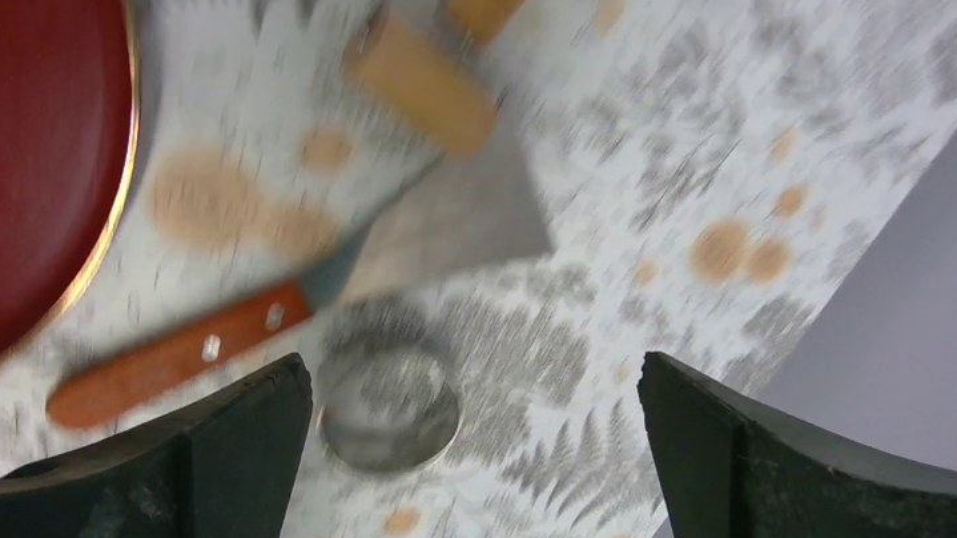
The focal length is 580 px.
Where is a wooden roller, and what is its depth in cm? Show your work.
Location: (395, 64)
Endpoints: (359, 35), (488, 133)
Size in the image = √((488 - 359)² + (133 - 35)²) = 162 px
True size ≈ 6.3 cm
Depth = focal length × true size / size in the image = 580 × 6.3 / 162 = 22.6 cm
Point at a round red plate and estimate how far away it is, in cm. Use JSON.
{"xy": [19, 44], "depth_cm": 20.0}
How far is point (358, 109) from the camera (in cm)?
24.8
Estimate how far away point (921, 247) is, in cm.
39.3
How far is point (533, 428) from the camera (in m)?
0.349
